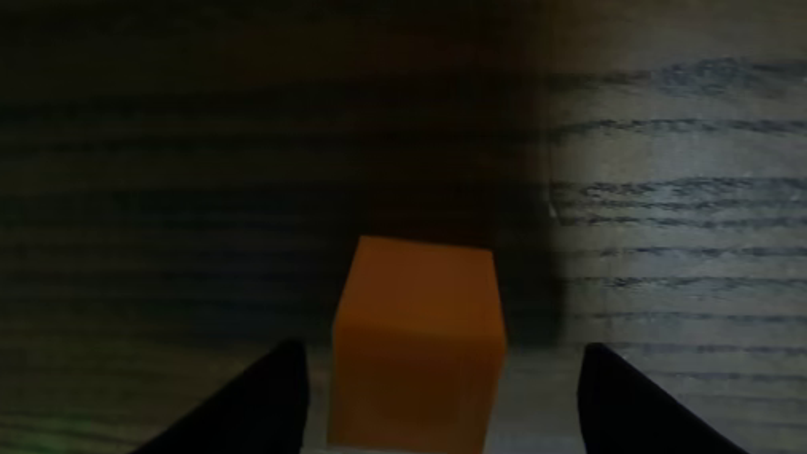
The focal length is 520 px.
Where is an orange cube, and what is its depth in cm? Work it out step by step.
Position in the image: (421, 341)
Opposite edges: (335, 339), (503, 354)
Span in the image = √((503 - 335)² + (354 - 339)²) = 169 px
Real span ≈ 2.5 cm
Depth = focal length × real span / span in the image = 520 × 2.5 / 169 = 7.7 cm
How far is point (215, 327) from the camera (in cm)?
10.7
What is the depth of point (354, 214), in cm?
9.7
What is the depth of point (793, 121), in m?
0.089
